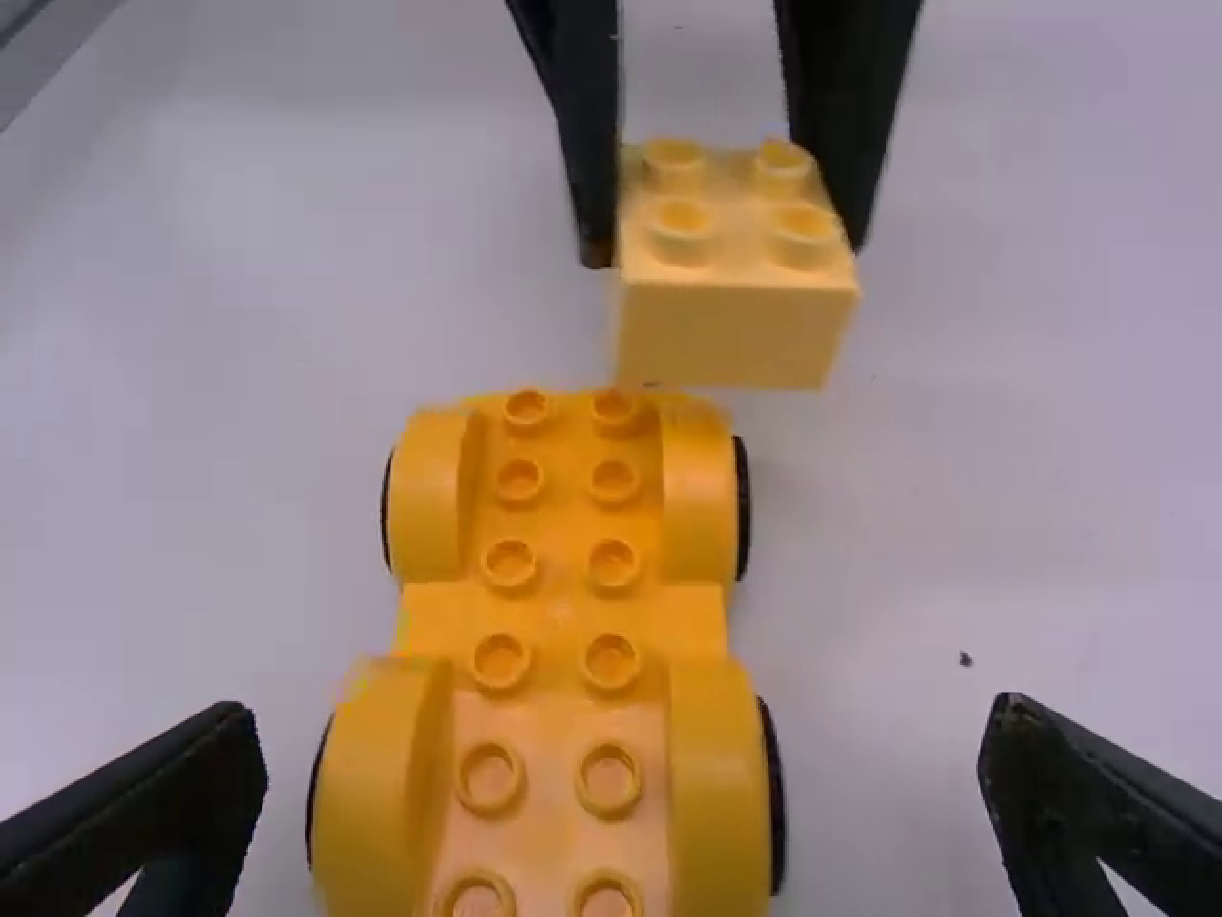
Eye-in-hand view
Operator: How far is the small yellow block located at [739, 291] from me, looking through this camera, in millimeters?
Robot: It's 96 mm away.
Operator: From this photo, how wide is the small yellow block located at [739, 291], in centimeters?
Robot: Around 3.1 cm, I'd say.
